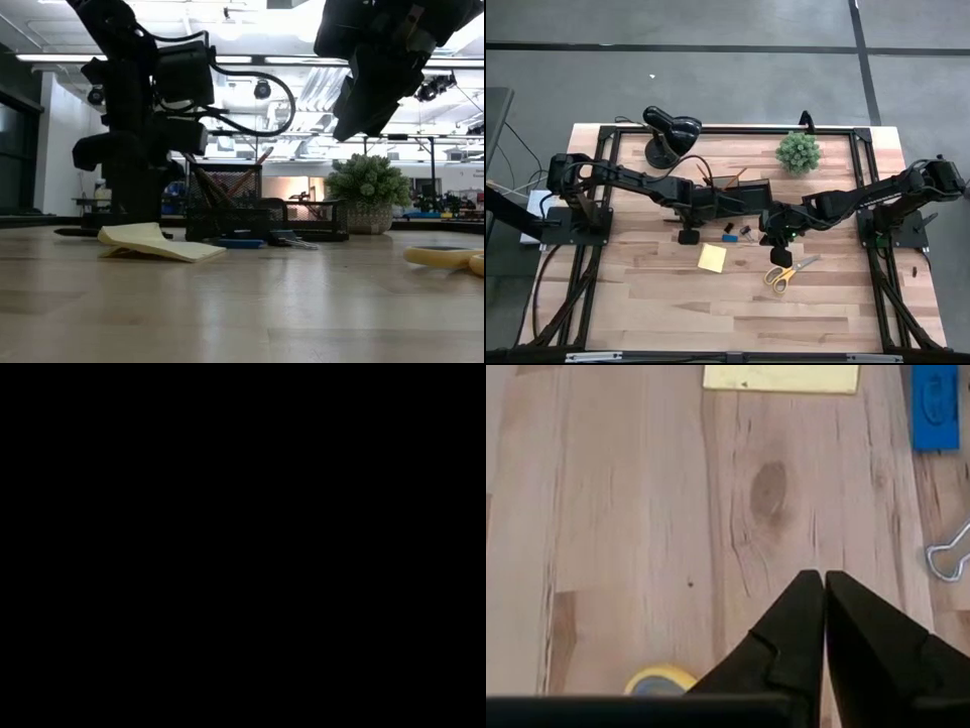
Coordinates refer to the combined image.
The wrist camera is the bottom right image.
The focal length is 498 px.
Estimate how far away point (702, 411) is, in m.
0.247
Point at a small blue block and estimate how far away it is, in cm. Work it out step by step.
Pixel: (935, 396)
Opposite edges: (911, 400), (958, 400)
Size in pixels = 958 − 911 = 47 px
Physical size ≈ 2.0 cm
Depth = focal length × physical size / size in pixels = 498 × 2.0 / 47 = 21.2 cm
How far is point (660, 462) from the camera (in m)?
0.246
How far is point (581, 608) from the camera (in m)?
0.236
